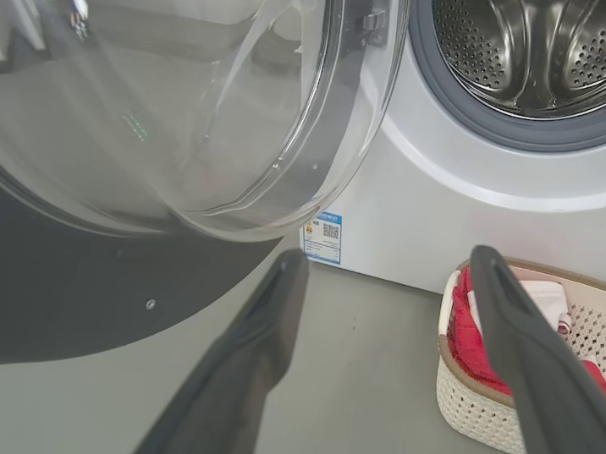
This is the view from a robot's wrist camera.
How far is it from the point at (x=548, y=166) over to the point at (x=333, y=407) in m? Round it.
0.43
Camera distance of the point at (x=411, y=388) in m? Round it.
0.57
Tell me the distance from the viewpoint to the point at (x=333, y=407). (Unit: m) Round it.
0.55
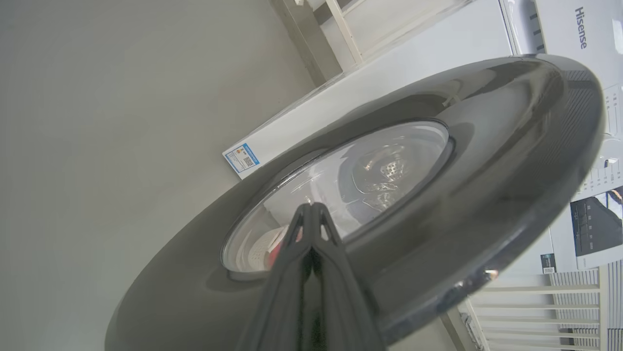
How far is it from the point at (x=168, y=232) over to the point at (x=99, y=321) in m? Round it.
0.23
Camera distance of the point at (x=168, y=232) in m? Round it.
0.60
Tell me the distance from the viewpoint to the point at (x=101, y=322). (Unit: m) Round it.
0.45
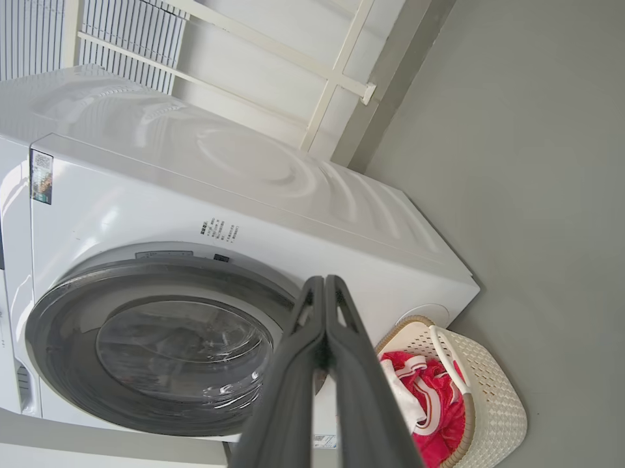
How far is it from the point at (x=231, y=363) over to the point at (x=441, y=127) in m? Round it.
0.81
Camera distance of the point at (x=441, y=127) in m? Round it.
0.91
Tell me the distance from the viewpoint to the point at (x=487, y=97). (Unit: m) Round it.
0.75
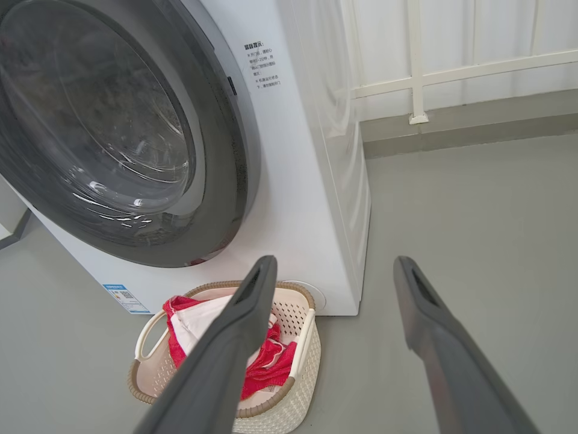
How far is it from the point at (x=572, y=138) over to the point at (x=90, y=152) in m? Round it.
1.40
Camera distance of the point at (x=54, y=373) in m? Round it.
0.77
Tell me the distance from the viewpoint to the point at (x=455, y=86). (Unit: m) Round it.
1.21
